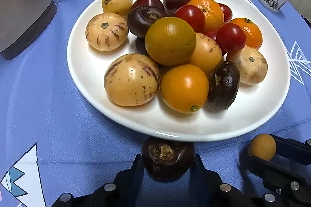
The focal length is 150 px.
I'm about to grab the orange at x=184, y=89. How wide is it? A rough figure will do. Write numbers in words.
thirty-five millimetres
